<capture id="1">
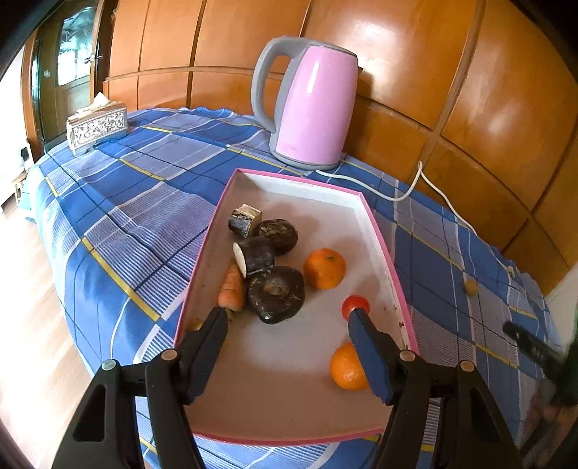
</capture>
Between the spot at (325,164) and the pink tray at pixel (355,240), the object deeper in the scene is the spot at (325,164).
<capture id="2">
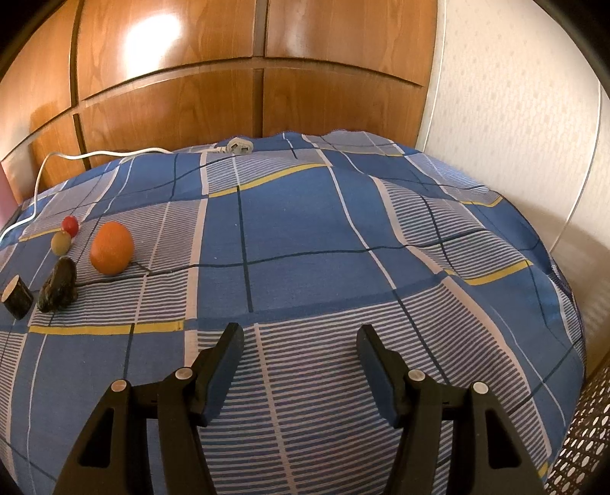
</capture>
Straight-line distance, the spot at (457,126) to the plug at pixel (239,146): 447 millimetres.
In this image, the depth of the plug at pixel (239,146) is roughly 291 millimetres.
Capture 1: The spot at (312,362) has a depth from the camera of 160 millimetres.
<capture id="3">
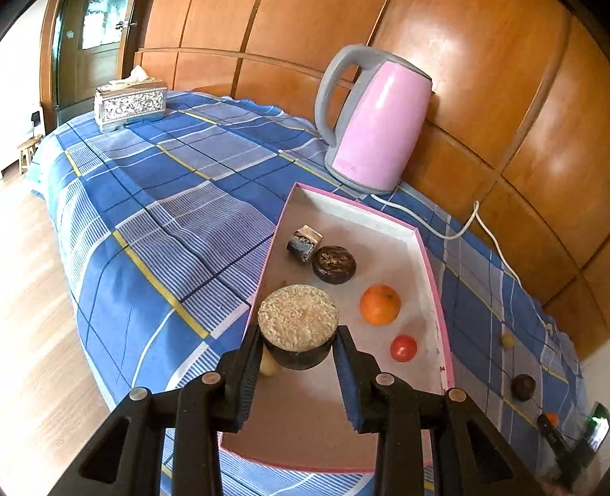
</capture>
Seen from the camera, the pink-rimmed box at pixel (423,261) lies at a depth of 286 millimetres.
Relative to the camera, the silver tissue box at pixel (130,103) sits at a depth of 359 millimetres.
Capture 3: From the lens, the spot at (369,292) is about 216 millimetres away.
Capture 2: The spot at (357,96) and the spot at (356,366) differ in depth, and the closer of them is the spot at (356,366).
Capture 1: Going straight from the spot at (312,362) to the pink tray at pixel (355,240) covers 166 millimetres.
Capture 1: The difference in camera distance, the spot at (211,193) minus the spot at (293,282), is 114 millimetres.
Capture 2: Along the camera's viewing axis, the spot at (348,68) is 333 millimetres out.
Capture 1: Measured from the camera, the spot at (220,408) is 121 millimetres away.
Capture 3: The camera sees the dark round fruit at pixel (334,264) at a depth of 236 millimetres.
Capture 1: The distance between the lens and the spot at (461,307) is 247 millimetres.
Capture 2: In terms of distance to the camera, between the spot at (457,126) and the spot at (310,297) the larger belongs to the spot at (457,126).
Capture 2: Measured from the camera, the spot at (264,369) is 106 millimetres away.
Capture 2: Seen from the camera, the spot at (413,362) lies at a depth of 111 millimetres.
